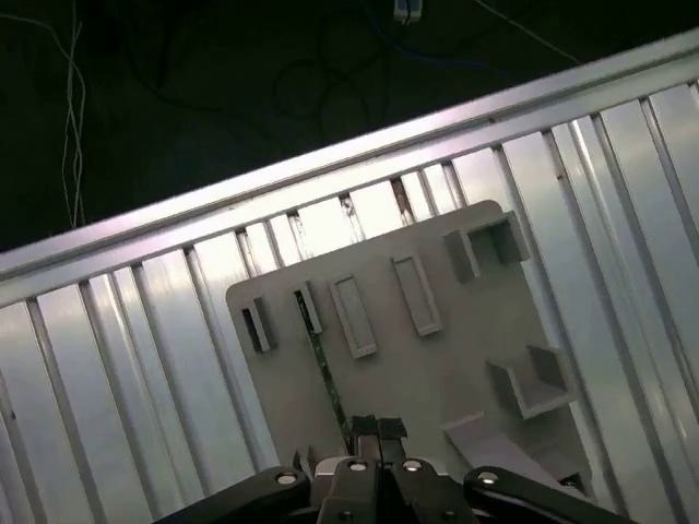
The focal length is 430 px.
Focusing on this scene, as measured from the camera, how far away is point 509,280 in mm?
310

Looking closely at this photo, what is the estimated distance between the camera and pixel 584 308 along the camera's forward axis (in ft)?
1.042

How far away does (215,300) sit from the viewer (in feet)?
1.029

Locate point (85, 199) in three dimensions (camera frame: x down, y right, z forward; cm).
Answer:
(-18.3, -69.3, 113.4)

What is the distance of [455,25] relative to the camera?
1.164 m

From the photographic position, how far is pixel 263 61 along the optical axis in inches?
45.17

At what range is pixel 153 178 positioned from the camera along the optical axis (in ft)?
3.720

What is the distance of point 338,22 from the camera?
3.790 ft

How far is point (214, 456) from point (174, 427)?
0.036 meters

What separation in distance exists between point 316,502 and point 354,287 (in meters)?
0.195

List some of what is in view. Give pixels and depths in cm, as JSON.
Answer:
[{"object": "grey holder tray", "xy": [438, 372], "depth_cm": 30.5}]

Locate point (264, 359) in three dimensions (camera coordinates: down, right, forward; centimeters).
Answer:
(6.4, -5.8, 30.5)

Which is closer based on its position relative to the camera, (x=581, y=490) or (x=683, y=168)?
(x=581, y=490)

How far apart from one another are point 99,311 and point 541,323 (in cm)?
31.9

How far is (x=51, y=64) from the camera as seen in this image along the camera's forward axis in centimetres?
114.9

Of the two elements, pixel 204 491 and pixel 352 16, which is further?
pixel 352 16

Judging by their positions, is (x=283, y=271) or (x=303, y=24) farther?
(x=303, y=24)

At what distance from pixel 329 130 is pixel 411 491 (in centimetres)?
112.4
